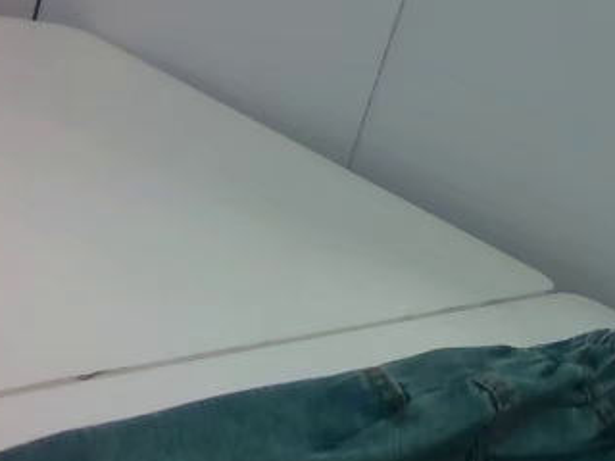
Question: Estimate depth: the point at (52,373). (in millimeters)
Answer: Relative to the camera, the point at (52,373) sits at a depth of 498 mm.

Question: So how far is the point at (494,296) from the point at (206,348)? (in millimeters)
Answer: The distance of the point at (494,296) from the point at (206,348) is about 287 mm.

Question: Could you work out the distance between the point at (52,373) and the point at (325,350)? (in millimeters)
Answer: The point at (52,373) and the point at (325,350) sit about 164 mm from each other.

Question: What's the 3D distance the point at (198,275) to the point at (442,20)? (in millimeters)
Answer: From the point at (198,275) to the point at (442,20) it is 435 mm.

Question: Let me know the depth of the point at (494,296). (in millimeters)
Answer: The point at (494,296) has a depth from the camera of 794 mm.

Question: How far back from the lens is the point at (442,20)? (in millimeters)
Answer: From where the picture was taken, the point at (442,20) is about 1001 mm away.

